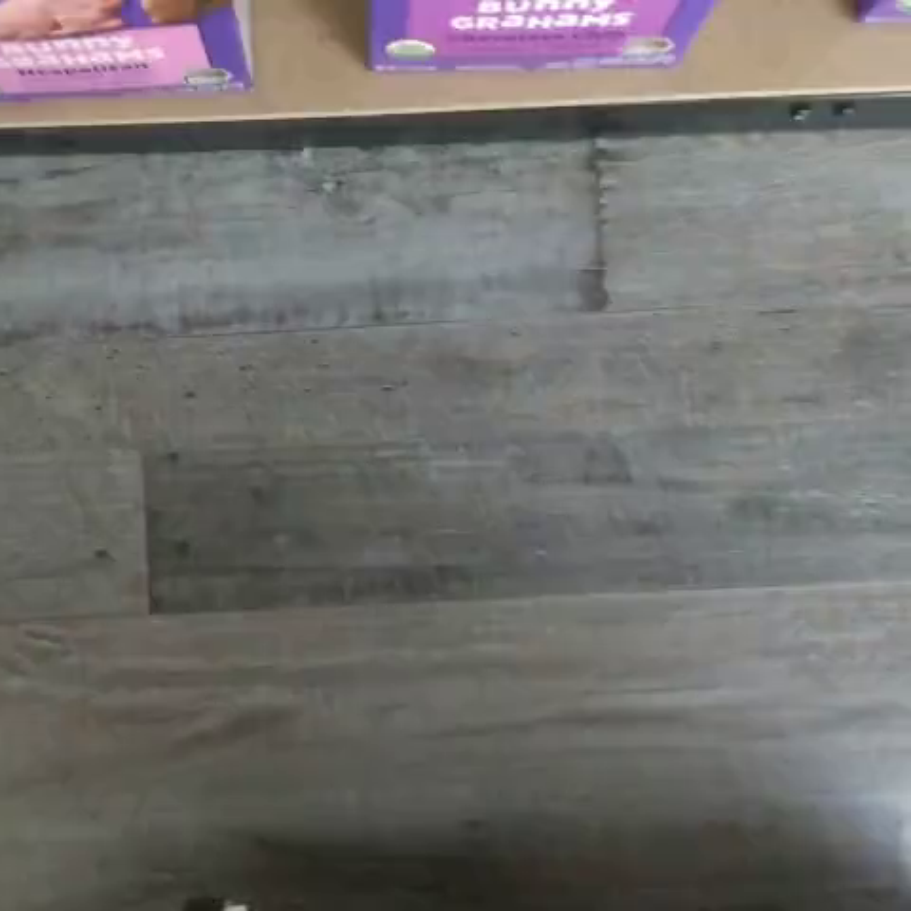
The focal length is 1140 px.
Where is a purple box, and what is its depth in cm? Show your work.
Position in the image: (414, 33)
Edges: (371, 35), (695, 35)
Size in pixels = 695 - 371 = 324 px
Physical size ≈ 13.7 cm
Depth = focal length · physical size / size in pixels = 1140 · 13.7 / 324 = 48.2 cm
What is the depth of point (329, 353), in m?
0.590
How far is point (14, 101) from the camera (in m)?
0.522
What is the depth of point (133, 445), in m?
0.592
